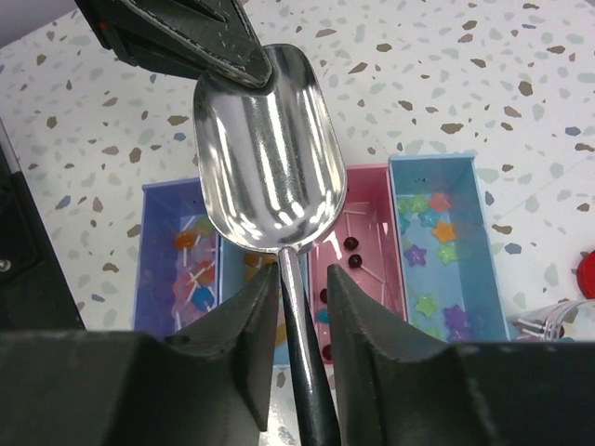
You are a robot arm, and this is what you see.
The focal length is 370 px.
**Let me know the depth of the spot at pixel (470, 99). Measure in millimeters. Roughly is fine. Answer in a sentence.**
It's roughly 421 mm from the lens.

**How far into the scene is the candies at (437, 201), counting from the camera (millimeters)? Roughly is fine. Tell me briefly.**
Somewhere near 376 mm.

**please estimate depth for the tray at (479, 242)
Measure in millimeters. Roughly is fine. Tell me briefly.**
Approximately 310 mm.

**Check if the handle at (299, 372) is closer to camera than the spot at pixel (461, 57). Return a boolean.**
true

**Which of these is closer to the viewer: the spot at pixel (205, 47) or the spot at pixel (15, 112)? Answer in a sentence.**
I'd say the spot at pixel (205, 47).

**From the camera's viewpoint, is the spot at pixel (391, 244) closer in than the spot at pixel (456, 37)? Return a boolean.**
true

**Can you tell how far the spot at pixel (134, 69) is from the camera (millimeters)? Roughly is fine. Answer in a sentence.**
Its depth is about 487 mm.

